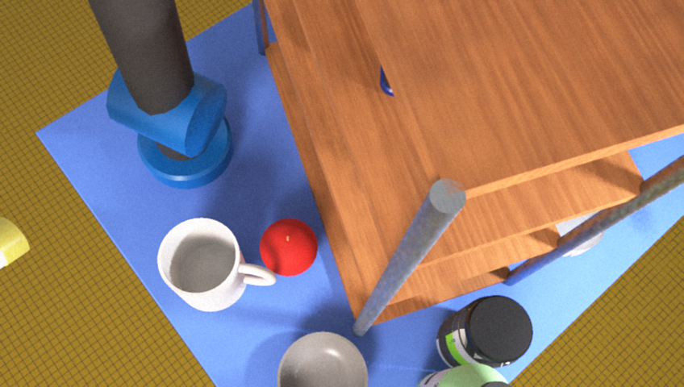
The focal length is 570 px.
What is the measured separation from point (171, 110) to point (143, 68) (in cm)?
7.1

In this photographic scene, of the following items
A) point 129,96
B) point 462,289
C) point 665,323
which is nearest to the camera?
point 129,96

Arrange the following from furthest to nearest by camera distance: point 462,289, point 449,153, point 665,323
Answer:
point 665,323, point 462,289, point 449,153

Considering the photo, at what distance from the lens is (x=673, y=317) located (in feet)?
5.188

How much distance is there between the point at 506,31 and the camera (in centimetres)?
26.3

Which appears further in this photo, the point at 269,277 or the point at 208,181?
the point at 208,181

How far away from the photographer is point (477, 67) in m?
0.255

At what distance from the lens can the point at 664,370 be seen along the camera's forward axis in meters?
1.528

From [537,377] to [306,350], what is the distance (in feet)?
3.592

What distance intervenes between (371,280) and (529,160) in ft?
0.921

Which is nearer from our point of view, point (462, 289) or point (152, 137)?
point (152, 137)

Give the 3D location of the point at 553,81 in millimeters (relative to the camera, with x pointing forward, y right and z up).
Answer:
(255, 95, 51)

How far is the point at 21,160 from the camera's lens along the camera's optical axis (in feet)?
5.359

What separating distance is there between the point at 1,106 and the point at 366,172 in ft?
5.514

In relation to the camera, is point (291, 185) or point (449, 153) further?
point (291, 185)

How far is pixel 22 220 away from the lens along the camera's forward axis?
1.571 meters

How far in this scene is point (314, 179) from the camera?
68.1 cm

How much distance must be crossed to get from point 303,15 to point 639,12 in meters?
0.236

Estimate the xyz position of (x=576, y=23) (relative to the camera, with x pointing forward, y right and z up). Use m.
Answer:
(0.267, 0.110, 0.080)

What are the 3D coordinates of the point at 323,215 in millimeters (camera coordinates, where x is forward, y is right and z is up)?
(666, -22, -26)

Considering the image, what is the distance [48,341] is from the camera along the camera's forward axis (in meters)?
1.463

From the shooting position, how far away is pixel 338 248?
653 millimetres

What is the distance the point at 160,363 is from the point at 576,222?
116.2 centimetres
